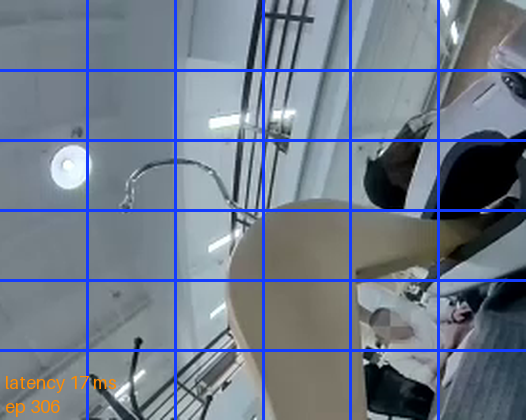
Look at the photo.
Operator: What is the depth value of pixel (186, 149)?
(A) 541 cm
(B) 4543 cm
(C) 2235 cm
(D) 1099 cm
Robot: A
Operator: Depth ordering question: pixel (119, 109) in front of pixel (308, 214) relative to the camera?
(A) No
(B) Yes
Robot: A
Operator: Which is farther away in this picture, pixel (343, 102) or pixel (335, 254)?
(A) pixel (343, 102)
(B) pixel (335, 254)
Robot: A
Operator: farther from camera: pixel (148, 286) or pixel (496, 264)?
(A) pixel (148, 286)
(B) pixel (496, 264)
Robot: A
